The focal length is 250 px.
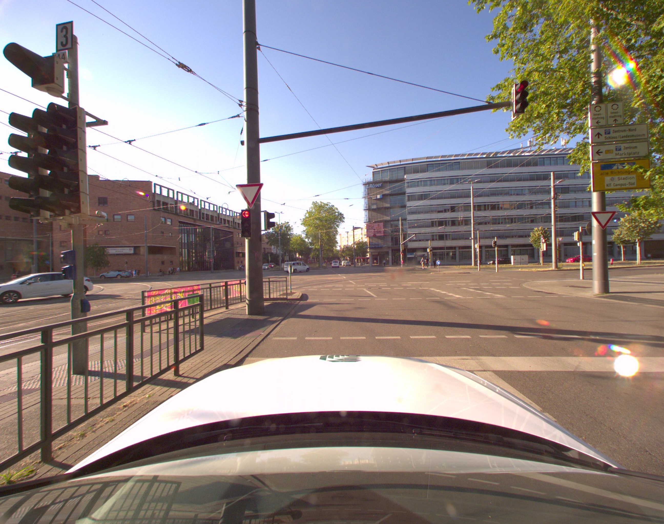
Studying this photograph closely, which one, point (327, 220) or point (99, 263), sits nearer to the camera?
point (99, 263)

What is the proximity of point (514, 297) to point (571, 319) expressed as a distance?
3.91 metres

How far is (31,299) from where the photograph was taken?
13174 millimetres

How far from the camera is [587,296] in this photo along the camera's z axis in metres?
9.96

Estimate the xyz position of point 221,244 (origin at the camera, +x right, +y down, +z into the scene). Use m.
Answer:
(-33.74, -4.73, 72.78)

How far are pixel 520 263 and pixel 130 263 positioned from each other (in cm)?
7444

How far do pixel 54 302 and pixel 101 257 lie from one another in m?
47.1

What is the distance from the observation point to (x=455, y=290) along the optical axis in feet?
41.4

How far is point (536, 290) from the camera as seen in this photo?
40.4 feet

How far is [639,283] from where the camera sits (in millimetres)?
12520

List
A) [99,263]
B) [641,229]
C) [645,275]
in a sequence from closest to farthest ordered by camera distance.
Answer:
1. [645,275]
2. [641,229]
3. [99,263]

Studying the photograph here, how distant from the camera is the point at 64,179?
11.3ft

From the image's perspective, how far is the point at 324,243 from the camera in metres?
78.9

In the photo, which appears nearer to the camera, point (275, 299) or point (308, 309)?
point (308, 309)

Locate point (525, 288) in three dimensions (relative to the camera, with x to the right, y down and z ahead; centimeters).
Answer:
(972, 145, 1280)

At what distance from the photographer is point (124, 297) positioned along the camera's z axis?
13.7 meters

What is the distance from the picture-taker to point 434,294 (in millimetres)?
11209

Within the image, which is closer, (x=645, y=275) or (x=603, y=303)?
(x=603, y=303)

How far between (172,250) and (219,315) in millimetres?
63752

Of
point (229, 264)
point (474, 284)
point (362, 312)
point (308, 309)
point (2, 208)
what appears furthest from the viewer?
point (229, 264)

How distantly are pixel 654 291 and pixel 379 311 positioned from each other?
1150cm

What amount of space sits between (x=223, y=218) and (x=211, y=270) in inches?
1001

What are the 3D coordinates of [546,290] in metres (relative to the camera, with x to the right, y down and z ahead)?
(10.17, 1.45, 12.04)
